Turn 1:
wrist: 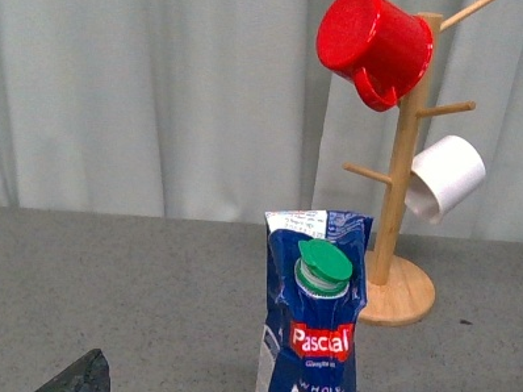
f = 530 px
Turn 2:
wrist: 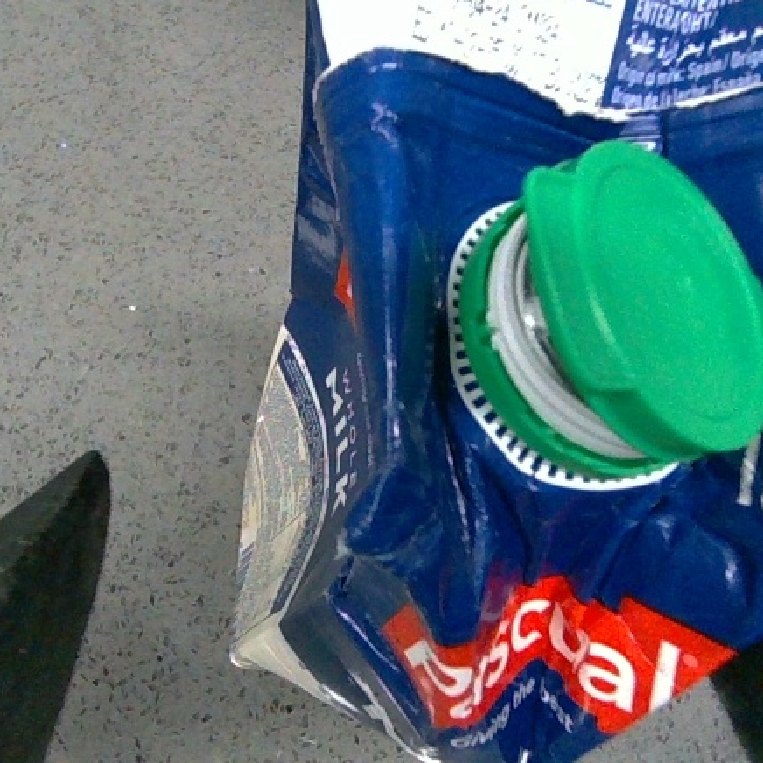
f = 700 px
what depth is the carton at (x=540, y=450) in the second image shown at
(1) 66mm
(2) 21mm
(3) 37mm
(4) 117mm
(1)
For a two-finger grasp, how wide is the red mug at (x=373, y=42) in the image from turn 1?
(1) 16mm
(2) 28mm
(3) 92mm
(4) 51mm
(3)
